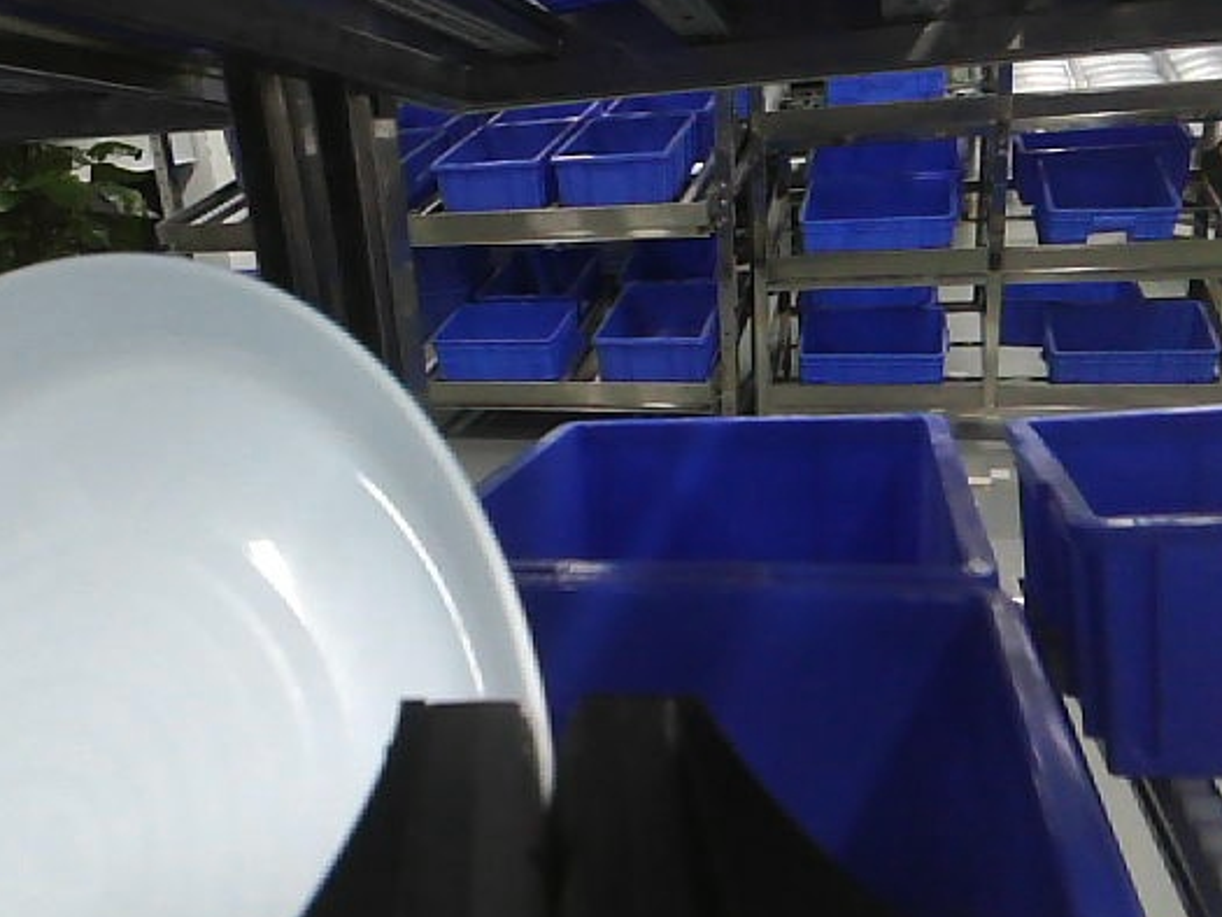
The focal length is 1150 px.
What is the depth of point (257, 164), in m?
0.815
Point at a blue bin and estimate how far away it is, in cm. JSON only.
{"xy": [827, 494], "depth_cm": 110.0}
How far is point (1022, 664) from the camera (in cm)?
49.1
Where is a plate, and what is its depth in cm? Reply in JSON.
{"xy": [138, 548], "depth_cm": 17.4}
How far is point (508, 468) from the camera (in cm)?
98.2
